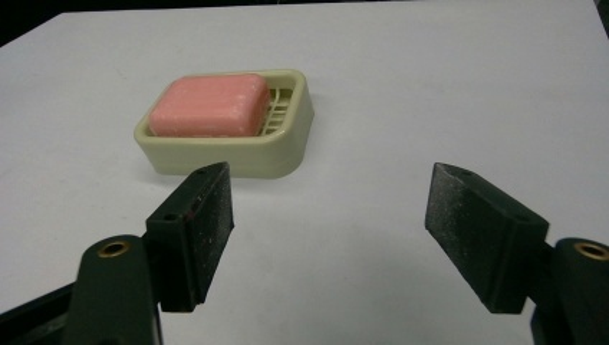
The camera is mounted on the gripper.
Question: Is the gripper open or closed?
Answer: Open, holding nothing

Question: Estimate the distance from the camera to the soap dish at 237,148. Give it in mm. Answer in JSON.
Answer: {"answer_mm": 200}

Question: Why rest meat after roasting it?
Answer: Resting helps the meat keep more of its juices when it is cut.

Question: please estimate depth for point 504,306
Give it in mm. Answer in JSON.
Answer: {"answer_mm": 72}

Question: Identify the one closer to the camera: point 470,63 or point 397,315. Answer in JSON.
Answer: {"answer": "point 397,315"}

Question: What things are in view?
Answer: A pink bar of soap in a pale green soap dish on a white surface, with two black gripper fingers in front.

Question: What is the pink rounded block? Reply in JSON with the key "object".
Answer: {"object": "bar of soap"}

